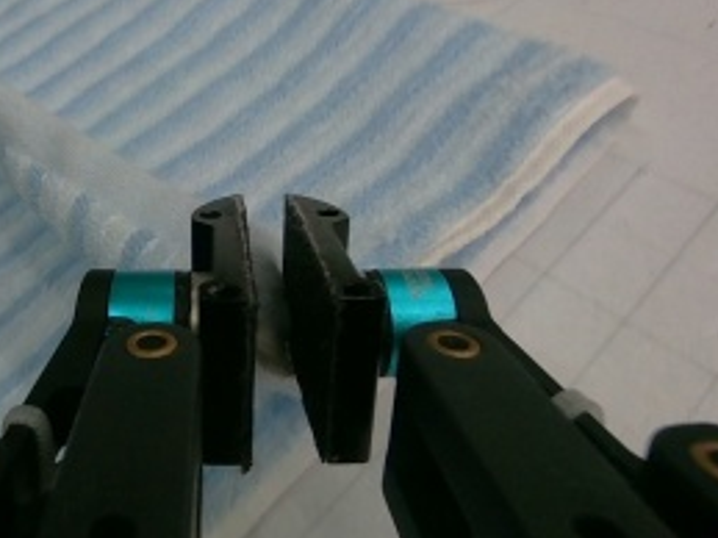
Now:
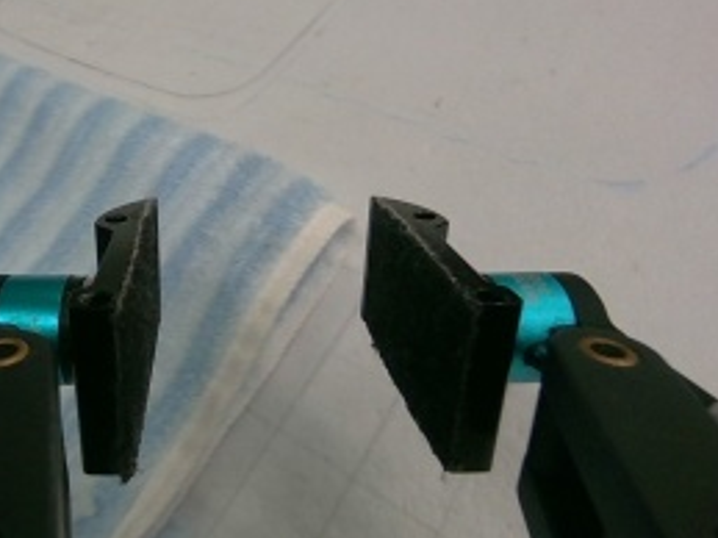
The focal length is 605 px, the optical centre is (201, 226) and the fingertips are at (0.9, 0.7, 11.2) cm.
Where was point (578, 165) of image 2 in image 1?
out of view
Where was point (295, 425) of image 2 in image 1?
[564, 271]
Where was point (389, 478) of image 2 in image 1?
[663, 325]
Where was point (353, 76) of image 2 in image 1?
out of view
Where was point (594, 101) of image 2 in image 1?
out of view
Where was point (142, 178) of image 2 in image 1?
[421, 47]
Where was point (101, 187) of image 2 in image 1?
[378, 52]
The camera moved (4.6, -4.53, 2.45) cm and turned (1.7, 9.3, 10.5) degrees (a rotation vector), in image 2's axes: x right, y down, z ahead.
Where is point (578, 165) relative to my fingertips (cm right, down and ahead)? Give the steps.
Same point in image 1: out of view, so can't triangulate
Depth ≈ 17.3 cm
Right of the camera = (x − centre x) × depth ÷ focal length = (578 − 201) × 17.3 ÷ 605 = 10.8 cm
Down from the camera = (y − centre y) × depth ÷ focal length = (165 − 226) × 17.3 ÷ 605 = -1.7 cm
Offset = (right, down, depth) − fingertips = (10.8, -1.7, 17.3) − (0.9, 0.7, 11.2) = (9.9, -2.4, 6.1) cm
Between the fingers? no
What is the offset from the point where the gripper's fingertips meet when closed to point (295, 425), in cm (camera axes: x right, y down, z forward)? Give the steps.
Same point in image 1: (564, 271)
Lens distortion: small
With the camera's turn undone = (564, 271) rotated by (-1.7, -9.3, -10.5) degrees = (445, 232)
Shift in y = 232 − 425 = -193 px
Pixels from centre = 232 − 226 = 6 px
Depth = (focal length × move down − pixels from centre × move ahead) ÷ shift = (605 × (-4.53) − 6 × 2.45) ÷ (-193) = (-2740.65 − 14.7) ÷ (-193) = -2755.35 ÷ (-193) = 14.3 cm
Right of the camera = (x − centre x) × depth ÷ focal length = (295 − 201) × 14.3 ÷ 605 = 2.2 cm
Down from the camera = (y − centre y) × depth ÷ focal length = (425 − 226) × 14.3 ÷ 605 = 4.7 cm
Offset = (right, down, depth) − fingertips = (2.2, 4.7, 14.3) − (0.9, 0.7, 11.2) = (1.3, 4.0, 3.1) cm
Between the fingers? no
